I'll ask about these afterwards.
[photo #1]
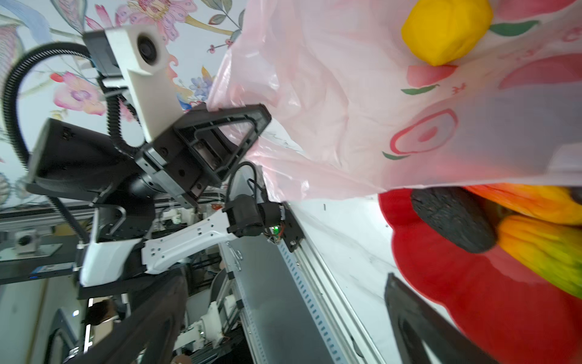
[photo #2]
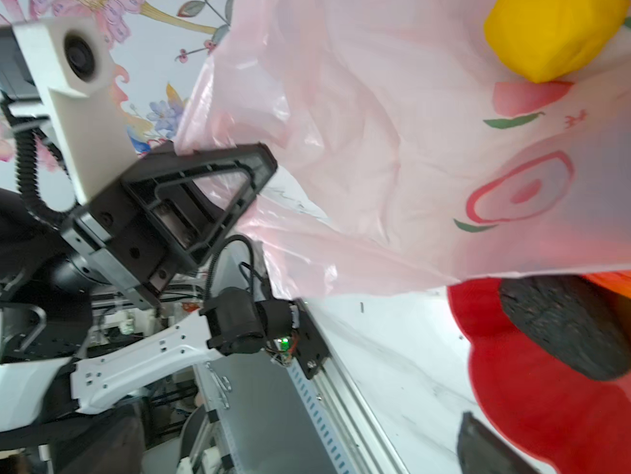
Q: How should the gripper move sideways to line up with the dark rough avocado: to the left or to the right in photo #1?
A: right
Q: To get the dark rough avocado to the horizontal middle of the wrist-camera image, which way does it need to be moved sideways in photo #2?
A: left
